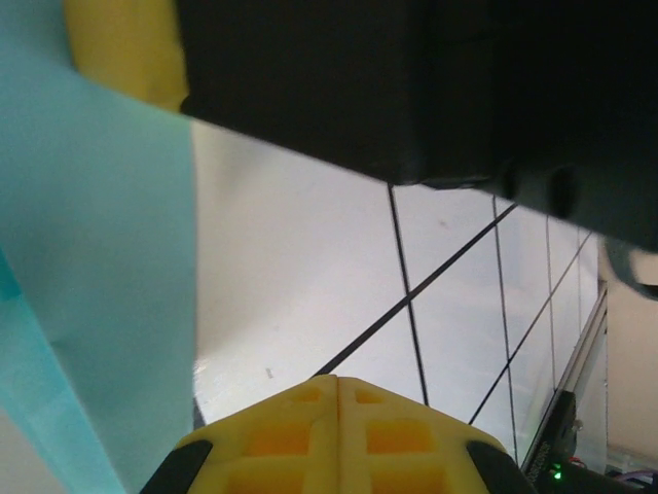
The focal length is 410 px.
> How far away does the point at (166, 477) sit from the point where this was shot, in cm? Return JSON.
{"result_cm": 5.6}
> Camera-to-paper near (103, 268) range, in cm? Return JSON.
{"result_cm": 8.5}
> Under 10 centimeters from the camera, the point at (40, 148)? Return JSON.
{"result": true}
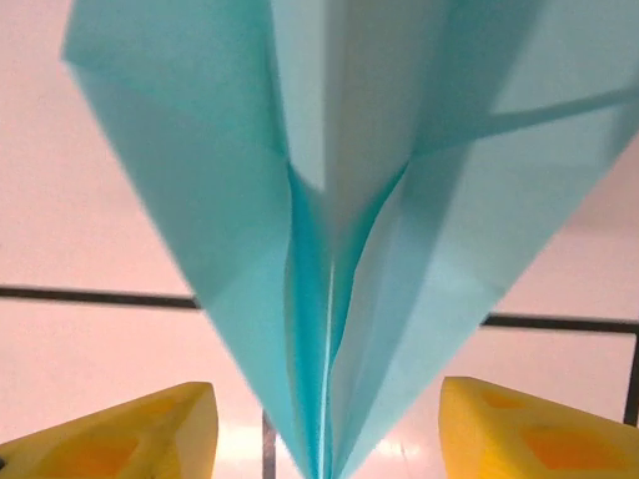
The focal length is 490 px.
> How far away does the point at (48, 90) sit from the point where this was shot, in cm? Return JSON.
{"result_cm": 12.9}
> Camera-to-paper plane near (352, 107) range, in cm? Return JSON.
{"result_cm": 10.9}
> Under 9 centimeters from the camera, the point at (466, 362)? Return JSON.
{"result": false}
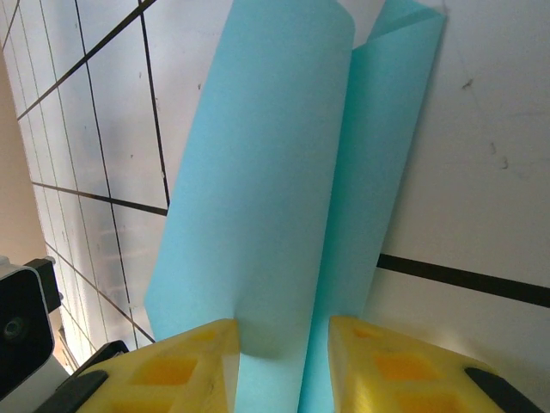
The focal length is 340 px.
> How far away does the point at (279, 64) sit from the point where this was shot, in cm? Return JSON.
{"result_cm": 9.2}
> Camera-to-point at (459, 289) range, in cm? Return JSON.
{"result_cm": 7.6}
> Under 5 centimeters from the camera, the bowed layers near (279, 348)? Return JSON.
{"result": false}
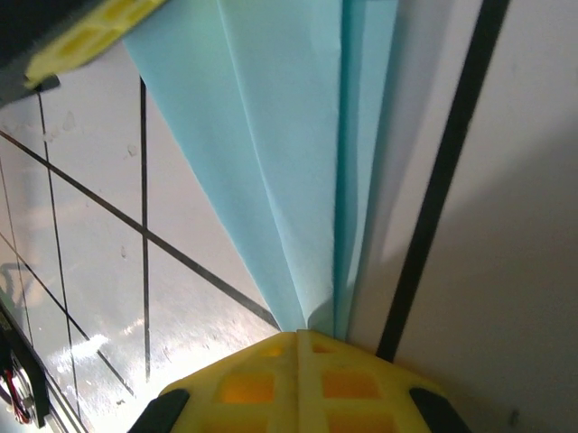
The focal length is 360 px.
> How far away does the point at (164, 155) sit from the point where this was shot, in cm? Return JSON.
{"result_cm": 11.8}
> Camera-to-creased layers near (289, 135) range, in cm? Return JSON.
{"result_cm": 8.0}
> Under 18 centimeters from the camera, the point at (424, 352)? Return JSON.
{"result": true}
